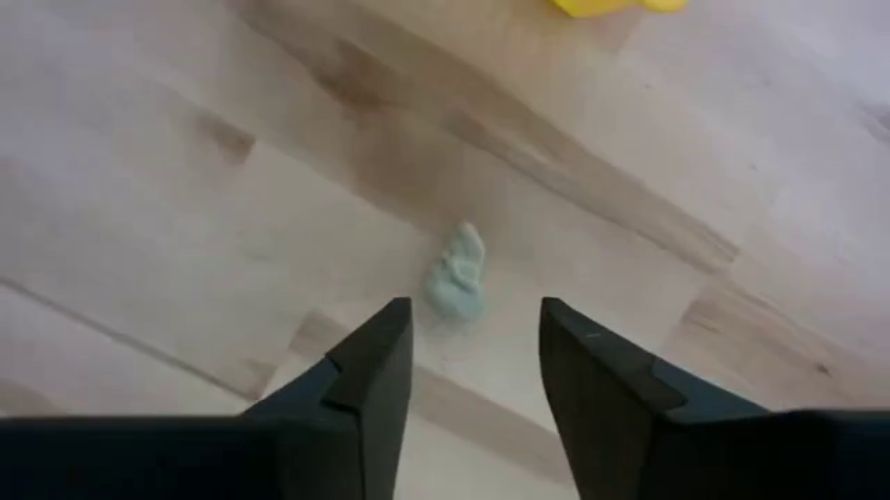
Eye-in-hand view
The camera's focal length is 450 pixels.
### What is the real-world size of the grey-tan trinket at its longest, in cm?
3.5 centimetres.

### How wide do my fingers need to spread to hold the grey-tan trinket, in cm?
2.0 centimetres.

